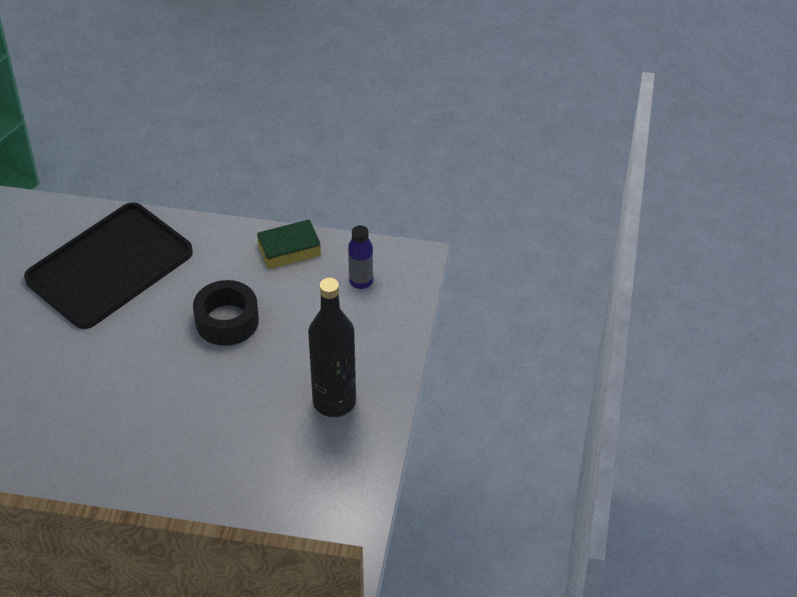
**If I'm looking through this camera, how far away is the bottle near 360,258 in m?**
2.85 m.

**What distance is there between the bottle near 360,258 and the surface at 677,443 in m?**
1.12 m.

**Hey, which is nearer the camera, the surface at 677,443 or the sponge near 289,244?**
The sponge near 289,244.

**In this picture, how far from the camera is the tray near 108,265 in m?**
2.94 m.

